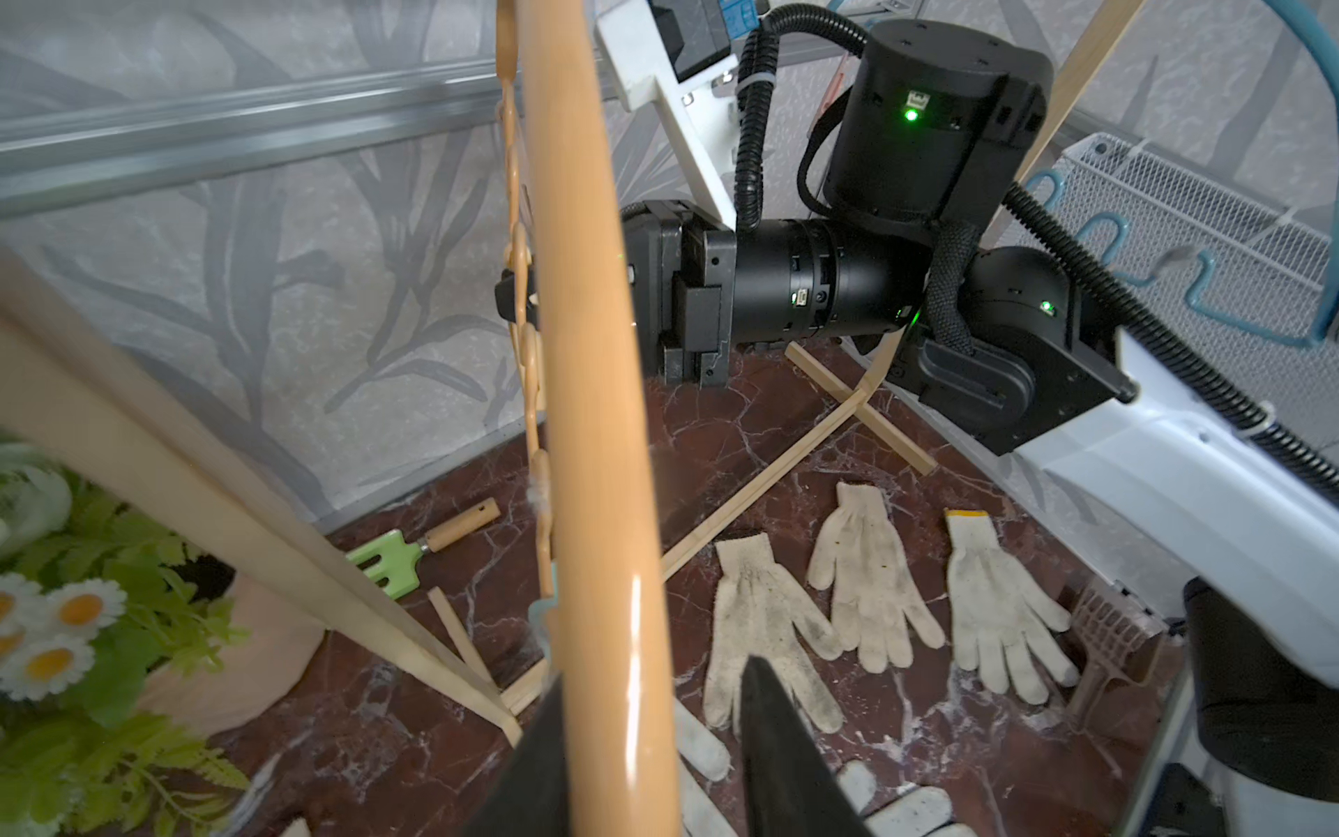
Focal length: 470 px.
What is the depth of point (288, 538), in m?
0.130
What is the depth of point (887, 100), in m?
0.173
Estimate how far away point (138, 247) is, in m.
0.303
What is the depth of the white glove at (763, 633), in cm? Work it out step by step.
Real span ~ 13.9 cm
Opposite edges: (713, 635), (835, 632)
Span in the image = sqrt((835 - 713)**2 + (635 - 632)**2) = 122 px
Distance = focal length * real span / span in the image = 470 * 13.9 / 122 = 53.5 cm
